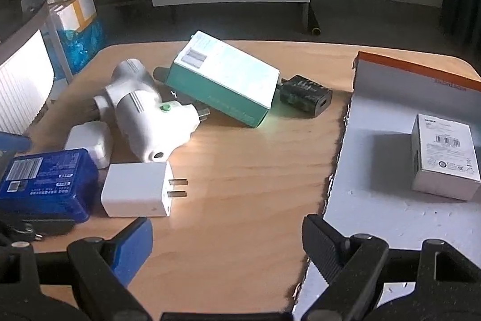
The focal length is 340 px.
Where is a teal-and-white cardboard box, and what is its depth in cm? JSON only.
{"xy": [211, 71], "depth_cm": 29.0}
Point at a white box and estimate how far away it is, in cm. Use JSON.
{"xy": [442, 144], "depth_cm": 23.5}
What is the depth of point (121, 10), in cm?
147.2
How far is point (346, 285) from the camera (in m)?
0.067
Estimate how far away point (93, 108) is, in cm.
35.8
